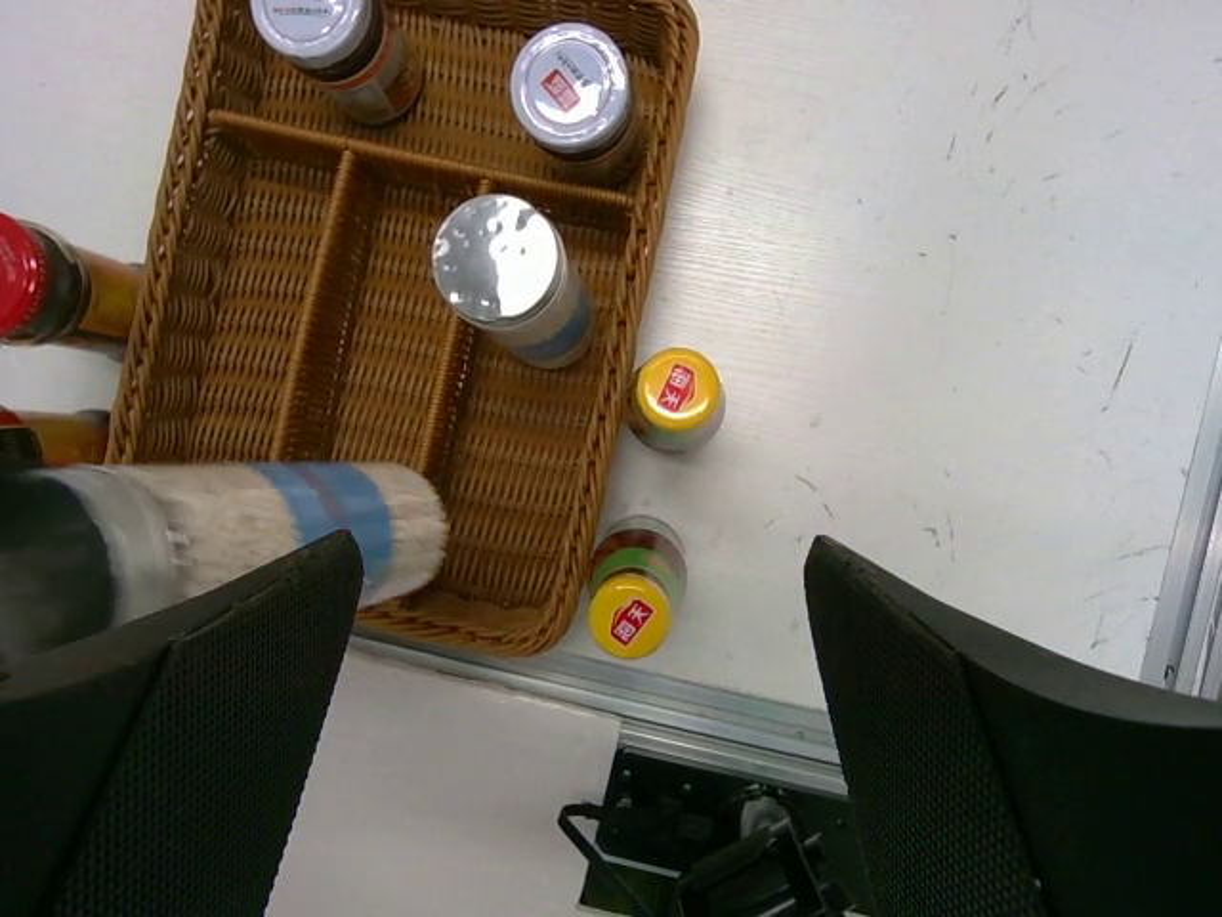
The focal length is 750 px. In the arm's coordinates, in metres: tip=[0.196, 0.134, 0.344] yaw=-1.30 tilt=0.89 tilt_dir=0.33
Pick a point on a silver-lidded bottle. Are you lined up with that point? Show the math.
Silver-lidded bottle: at (503, 268)
Spot straight below the gripper: (642, 497)
Offset right in the image ≈ -0.056 m
Offset up in the image ≈ 0.105 m
Image right, in the arm's axes = (cos(yaw), sin(yaw)) = (cos(-1.30), sin(-1.30)) = (0.267, -0.964)
Image up, in the arm's axes = (-sin(yaw), cos(yaw)) = (0.964, 0.267)
Move = offset right * image right + offset up * image up = -0.056 * (0.267, -0.964) + 0.105 * (0.964, 0.267) = (0.086, 0.082) m
Target = tip + move = (0.196, 0.134) + (0.086, 0.082) = (0.282, 0.216) m
Distance to move = sqrt(0.086^2 + 0.082^2) = 0.119 m
Lined up (within 0.02 m)? 0.119 >= 0.02, so no
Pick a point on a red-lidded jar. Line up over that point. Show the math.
Red-lidded jar: at (65, 295)
Spot straight below the gripper: (642, 497)
Offset right in the image ≈ -0.298 m
Offset up in the image ≈ 0.107 m
Image right, in the arm's axes = (cos(yaw), sin(yaw)) = (cos(-1.30), sin(-1.30)) = (0.267, -0.964)
Image up, in the arm's axes = (-sin(yaw), cos(yaw)) = (0.964, 0.267)
Move = offset right * image right + offset up * image up = -0.298 * (0.267, -0.964) + 0.107 * (0.964, 0.267) = (0.024, 0.316) m
Target = tip + move = (0.196, 0.134) + (0.024, 0.316) = (0.220, 0.450) m
Distance to move = sqrt(0.024^2 + 0.316^2) = 0.317 m
Lined up before moving (within 0.02 m)? 0.317 >= 0.02, so no
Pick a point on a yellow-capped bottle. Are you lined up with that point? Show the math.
Yellow-capped bottle: at (676, 409)
Spot straight below the gripper: (642, 497)
Offset right in the image ≈ 0.021 m
Offset up in the image ≈ 0.041 m
Image right, in the arm's axes = (cos(yaw), sin(yaw)) = (cos(-1.30), sin(-1.30)) = (0.267, -0.964)
Image up, in the arm's axes = (-sin(yaw), cos(yaw)) = (0.964, 0.267)
Move = offset right * image right + offset up * image up = 0.021 * (0.267, -0.964) + 0.041 * (0.964, 0.267) = (0.045, -0.009) m
Target = tip + move = (0.196, 0.134) + (0.045, -0.009) = (0.241, 0.125) m
Distance to move = sqrt(0.045^2 + (-0.009)^2) = 0.046 m
Lined up (within 0.02 m)? 0.046 >= 0.02, so no
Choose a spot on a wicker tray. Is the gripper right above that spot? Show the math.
Wicker tray: at (264, 220)
Spot straight below the gripper: (642, 497)
Offset right in the image ≈ -0.250 m
Offset up in the image ≈ 0.180 m
Image right, in the arm's axes = (cos(yaw), sin(yaw)) = (cos(-1.30), sin(-1.30)) = (0.267, -0.964)
Image up, in the arm's axes = (-sin(yaw), cos(yaw)) = (0.964, 0.267)
Move = offset right * image right + offset up * image up = -0.250 * (0.267, -0.964) + 0.180 * (0.964, 0.267) = (0.107, 0.289) m
Target = tip + move = (0.196, 0.134) + (0.107, 0.289) = (0.303, 0.423) m
Distance to move = sqrt(0.107^2 + 0.289^2) = 0.308 m
Lined up (within 0.02 m)? 0.308 >= 0.02, so no
